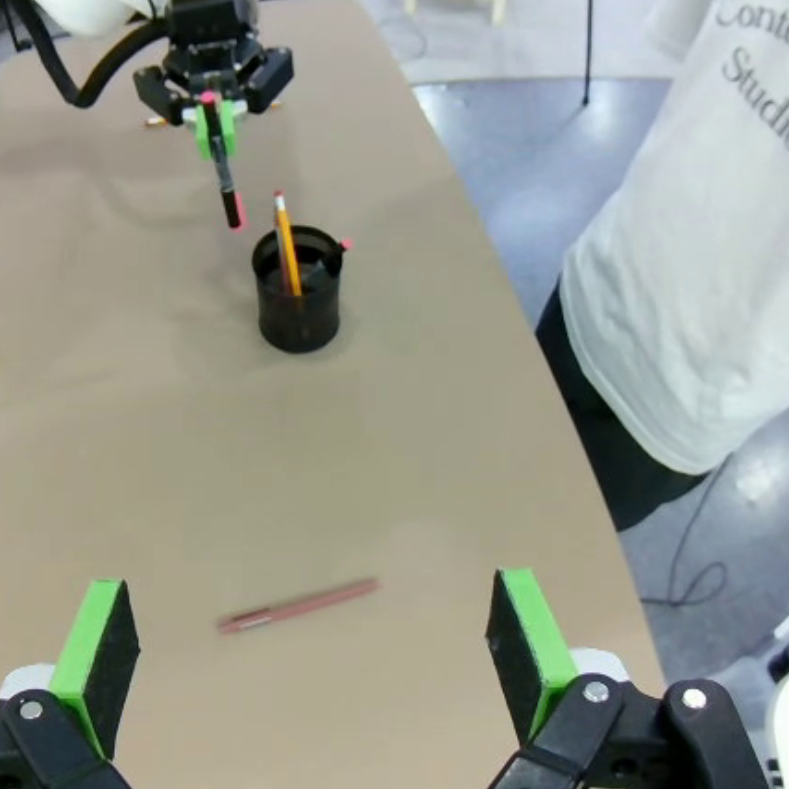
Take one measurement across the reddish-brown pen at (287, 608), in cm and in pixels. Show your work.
Physical size ≈ 13.9 cm
Opposite edges: (219, 628), (377, 583)
Size in the image = √((377 - 219)² + (628 - 583)²) = 164 px
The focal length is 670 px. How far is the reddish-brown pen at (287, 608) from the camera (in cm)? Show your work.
Depth = focal length · physical size / size in the image = 670 · 13.9 / 164 = 56.8 cm
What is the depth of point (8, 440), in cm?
62.4
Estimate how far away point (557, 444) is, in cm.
61.6
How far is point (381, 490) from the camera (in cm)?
59.8
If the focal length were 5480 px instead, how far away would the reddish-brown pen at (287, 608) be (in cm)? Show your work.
Depth = focal length · physical size / size in the image = 5480 · 13.9 / 164 = 464.5 cm
